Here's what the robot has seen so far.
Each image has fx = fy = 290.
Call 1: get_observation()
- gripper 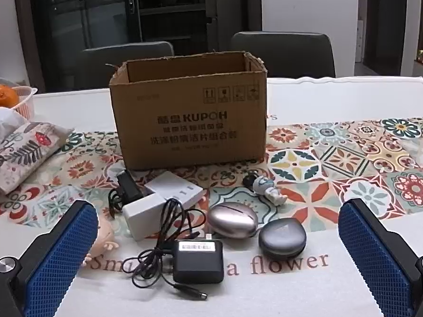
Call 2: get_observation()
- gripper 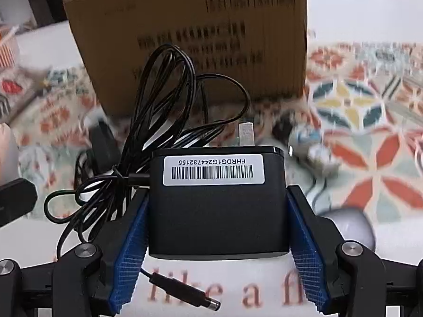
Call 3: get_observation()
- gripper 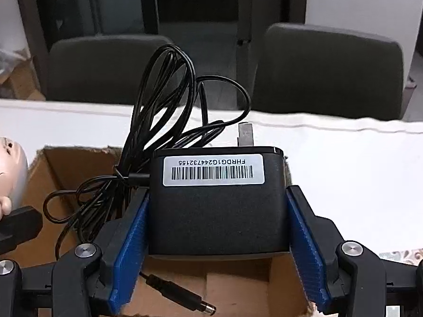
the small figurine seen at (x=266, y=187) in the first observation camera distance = 38.2 cm
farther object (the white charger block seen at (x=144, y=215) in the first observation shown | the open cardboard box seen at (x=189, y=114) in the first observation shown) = The open cardboard box
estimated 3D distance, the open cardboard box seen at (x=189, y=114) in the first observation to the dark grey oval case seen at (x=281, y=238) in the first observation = 21.7 cm
